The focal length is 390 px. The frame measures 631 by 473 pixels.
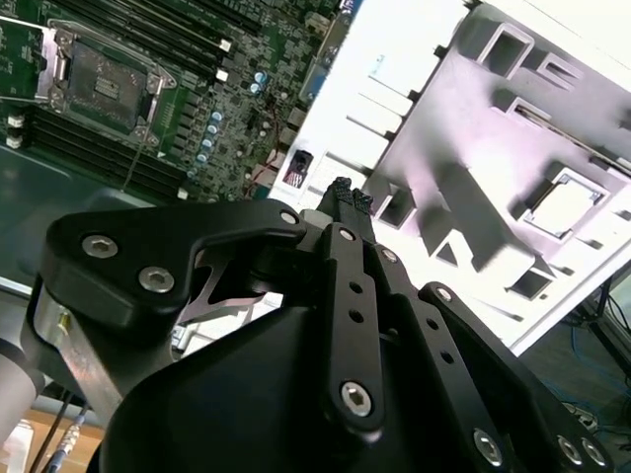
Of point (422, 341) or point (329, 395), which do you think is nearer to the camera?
point (329, 395)

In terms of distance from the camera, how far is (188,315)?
94 mm

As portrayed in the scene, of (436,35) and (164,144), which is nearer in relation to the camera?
(436,35)

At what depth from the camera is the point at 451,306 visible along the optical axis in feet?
0.370

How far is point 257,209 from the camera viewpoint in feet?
0.366

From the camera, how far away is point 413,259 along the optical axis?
16.90 inches

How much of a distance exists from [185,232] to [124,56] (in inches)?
11.29

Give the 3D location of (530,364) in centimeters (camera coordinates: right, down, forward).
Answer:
(93.9, 56.1, 170.3)

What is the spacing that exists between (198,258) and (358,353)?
0.138 ft

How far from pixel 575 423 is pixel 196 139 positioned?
32.9 cm

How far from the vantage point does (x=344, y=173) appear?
37.9 centimetres

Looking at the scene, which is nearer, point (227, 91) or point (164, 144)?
point (227, 91)

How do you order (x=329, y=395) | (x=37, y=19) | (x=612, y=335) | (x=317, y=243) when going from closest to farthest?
(x=329, y=395) < (x=317, y=243) < (x=37, y=19) < (x=612, y=335)

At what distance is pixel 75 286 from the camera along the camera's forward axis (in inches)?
2.73

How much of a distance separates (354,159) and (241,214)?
279 mm

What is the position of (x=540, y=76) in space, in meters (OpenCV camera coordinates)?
(0.183, -0.130, 0.316)

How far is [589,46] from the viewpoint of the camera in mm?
307

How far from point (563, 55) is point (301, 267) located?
318 mm

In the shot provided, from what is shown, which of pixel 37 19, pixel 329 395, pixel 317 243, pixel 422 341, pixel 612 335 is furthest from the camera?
pixel 612 335

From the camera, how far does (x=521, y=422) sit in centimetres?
8.5

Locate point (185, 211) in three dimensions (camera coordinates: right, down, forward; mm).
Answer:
(-32, -6, 96)

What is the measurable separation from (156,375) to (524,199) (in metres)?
0.397

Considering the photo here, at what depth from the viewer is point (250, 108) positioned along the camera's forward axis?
0.327 metres
